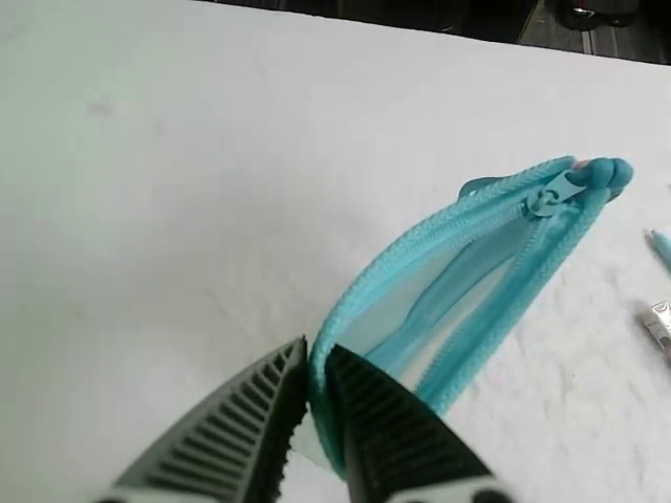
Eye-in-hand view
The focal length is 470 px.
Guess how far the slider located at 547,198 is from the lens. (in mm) 166 millimeters
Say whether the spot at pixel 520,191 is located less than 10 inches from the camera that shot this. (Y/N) Y
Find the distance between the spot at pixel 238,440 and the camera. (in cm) 9.8 centimeters
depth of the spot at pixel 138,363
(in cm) 32.7 centimeters
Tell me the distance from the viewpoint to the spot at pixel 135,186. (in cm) 38.1 centimeters
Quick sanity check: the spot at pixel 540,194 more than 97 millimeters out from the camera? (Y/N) Y
